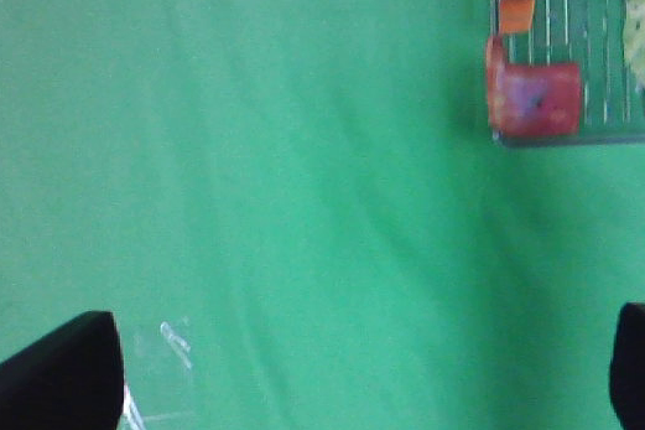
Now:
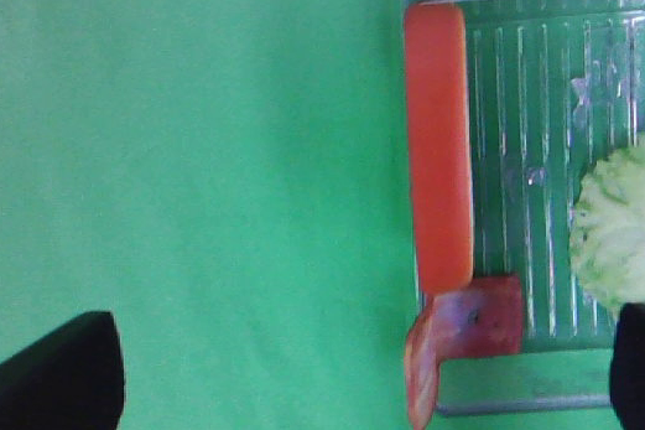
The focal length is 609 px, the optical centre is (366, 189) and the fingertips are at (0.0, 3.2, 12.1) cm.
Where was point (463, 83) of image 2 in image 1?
out of view
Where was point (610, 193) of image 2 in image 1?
out of view
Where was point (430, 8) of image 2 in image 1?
out of view
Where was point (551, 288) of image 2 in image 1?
[606, 78]
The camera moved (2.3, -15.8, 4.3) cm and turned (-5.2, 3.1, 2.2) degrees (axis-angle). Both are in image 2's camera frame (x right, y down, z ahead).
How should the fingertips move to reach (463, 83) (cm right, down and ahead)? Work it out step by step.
In image 1: out of view, so can't triangulate
Depth ≈ 17.7 cm
Right of the camera = (x - centre x) × depth / focal length = (463 - 366) × 17.7 / 609 = 2.8 cm
Down from the camera = (y - centre y) × depth / focal length = (83 - 189) × 17.7 / 609 = -3.1 cm
Offset = (right, down, depth) - fingertips = (2.8, -3.1, 17.7) - (0.0, 3.2, 12.1) = (2.8, -6.3, 5.6) cm
Would the fingertips close on that exact spot? no
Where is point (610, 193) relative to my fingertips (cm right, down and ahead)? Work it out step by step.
In image 1: out of view, so can't triangulate
Depth ≈ 31.0 cm
Right of the camera = (x - centre x) × depth / focal length = (610 - 366) × 31.0 / 609 = 12.4 cm
Down from the camera = (y - centre y) × depth / focal length = (193 - 189) × 31.0 / 609 = 0.2 cm
Offset = (right, down, depth) - fingertips = (12.4, 0.2, 31.0) - (0.0, 3.2, 12.1) = (12.4, -3.0, 18.9) cm
Would the fingertips close on that exact spot? no
